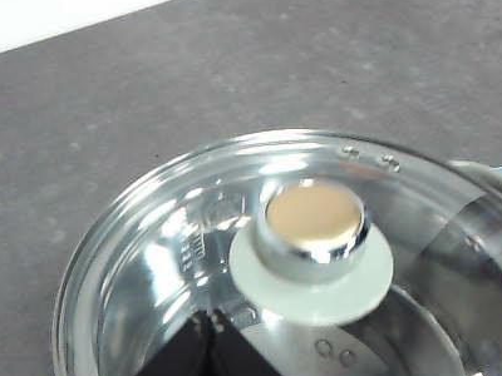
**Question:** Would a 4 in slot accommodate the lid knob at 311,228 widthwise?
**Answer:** yes

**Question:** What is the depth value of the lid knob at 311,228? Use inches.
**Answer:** The lid knob at 311,228 sits about 8.9 in away.

